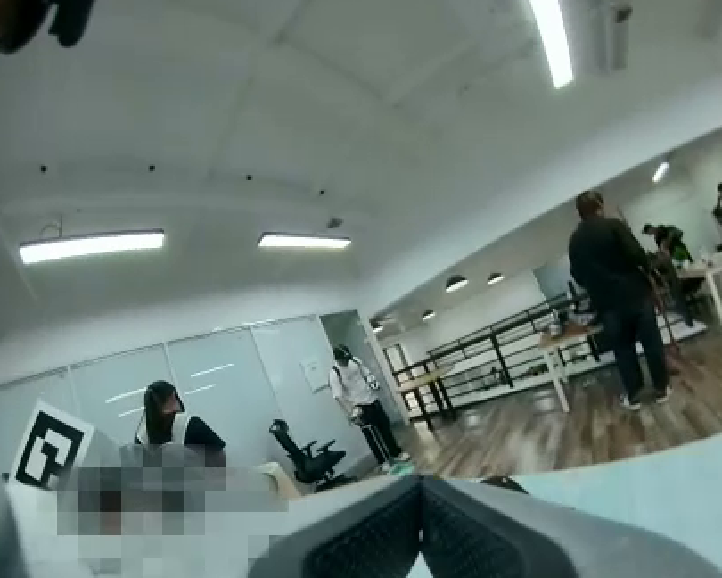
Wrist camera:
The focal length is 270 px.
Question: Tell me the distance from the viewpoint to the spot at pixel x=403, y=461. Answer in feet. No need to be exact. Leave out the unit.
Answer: 9

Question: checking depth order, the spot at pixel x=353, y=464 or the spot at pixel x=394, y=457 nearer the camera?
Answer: spot at pixel x=394, y=457

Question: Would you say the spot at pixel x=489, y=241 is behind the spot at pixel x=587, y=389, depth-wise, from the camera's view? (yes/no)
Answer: yes

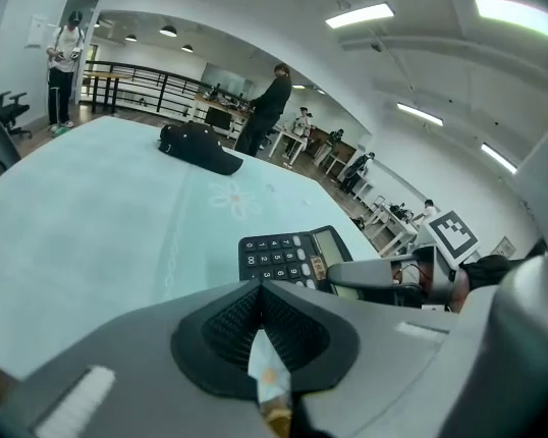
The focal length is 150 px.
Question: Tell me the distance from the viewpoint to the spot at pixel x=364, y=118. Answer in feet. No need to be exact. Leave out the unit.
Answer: 13

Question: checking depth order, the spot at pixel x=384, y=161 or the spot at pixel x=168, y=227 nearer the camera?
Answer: spot at pixel x=168, y=227

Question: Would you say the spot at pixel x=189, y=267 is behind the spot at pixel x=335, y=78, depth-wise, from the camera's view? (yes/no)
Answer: no

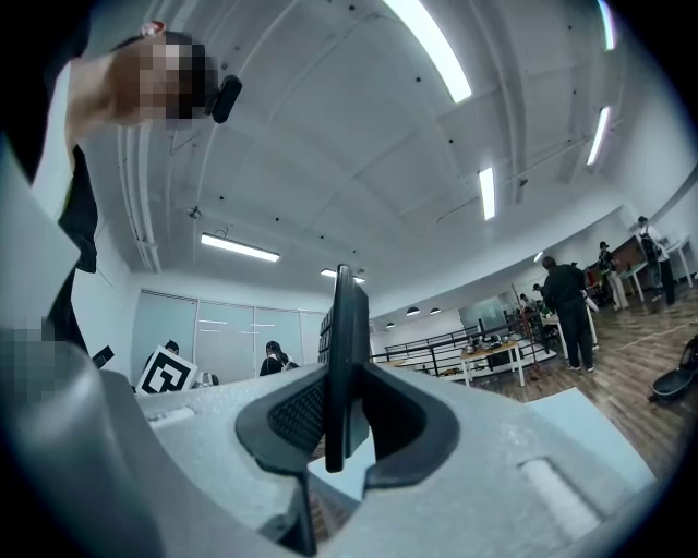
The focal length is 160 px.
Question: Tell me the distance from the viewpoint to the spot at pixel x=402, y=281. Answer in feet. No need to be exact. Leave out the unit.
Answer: 15

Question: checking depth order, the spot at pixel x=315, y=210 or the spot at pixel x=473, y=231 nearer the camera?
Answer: spot at pixel x=315, y=210

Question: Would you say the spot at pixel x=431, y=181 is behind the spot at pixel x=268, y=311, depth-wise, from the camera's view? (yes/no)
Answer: no

